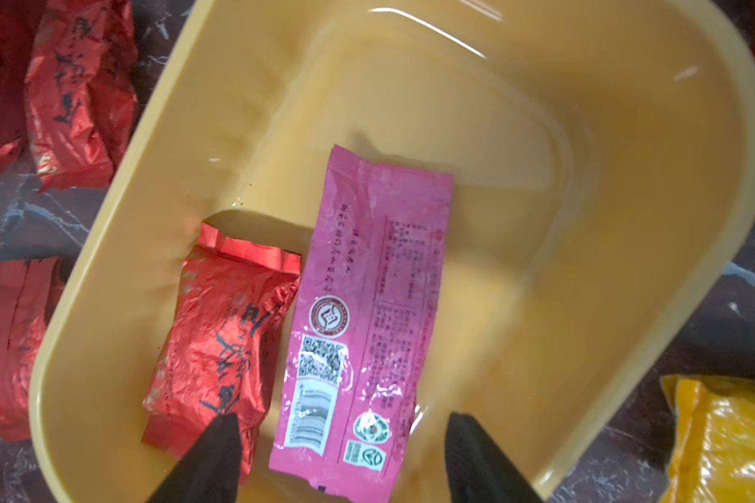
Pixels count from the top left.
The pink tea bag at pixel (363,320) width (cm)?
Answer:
5.3
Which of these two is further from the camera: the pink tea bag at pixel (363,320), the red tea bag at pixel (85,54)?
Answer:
red tea bag
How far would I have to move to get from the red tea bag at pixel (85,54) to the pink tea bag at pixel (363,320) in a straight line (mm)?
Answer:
162
